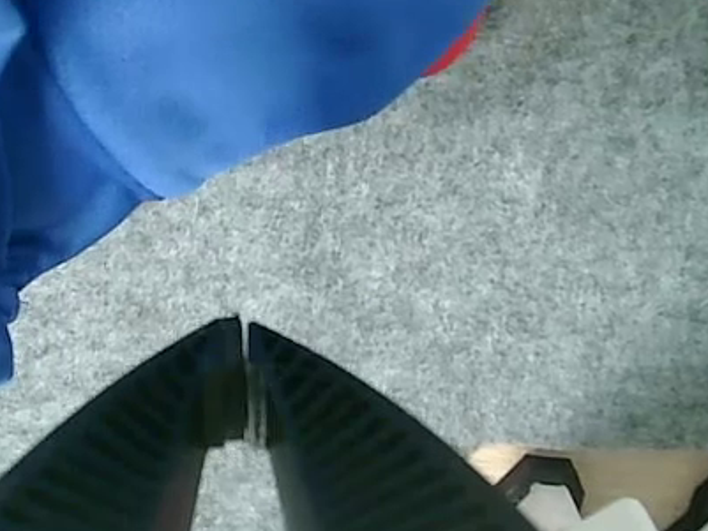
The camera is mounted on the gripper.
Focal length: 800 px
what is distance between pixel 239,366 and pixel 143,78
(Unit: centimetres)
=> 5.0 cm
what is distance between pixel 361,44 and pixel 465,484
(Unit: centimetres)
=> 7.9 cm
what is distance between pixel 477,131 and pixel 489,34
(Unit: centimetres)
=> 2.4 cm
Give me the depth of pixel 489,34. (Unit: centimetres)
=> 18.8 cm
